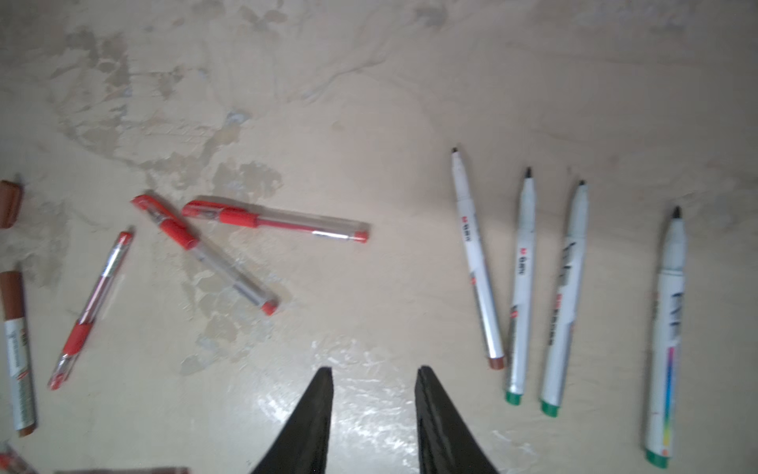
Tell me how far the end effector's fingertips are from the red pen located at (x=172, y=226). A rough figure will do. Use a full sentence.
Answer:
The Euclidean distance from the gripper fingertips to the red pen located at (x=172, y=226) is 21 cm.
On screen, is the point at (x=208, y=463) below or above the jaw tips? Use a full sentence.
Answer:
In the 2D image, the point at (x=208, y=463) is below the jaw tips.
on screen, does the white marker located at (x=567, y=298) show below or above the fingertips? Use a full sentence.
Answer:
The white marker located at (x=567, y=298) appears above the fingertips in the frame.
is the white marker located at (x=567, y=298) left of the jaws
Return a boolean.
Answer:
False
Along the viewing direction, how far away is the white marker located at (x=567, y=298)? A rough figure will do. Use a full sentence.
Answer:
The estimated depth of the white marker located at (x=567, y=298) from the camera is 16 cm.
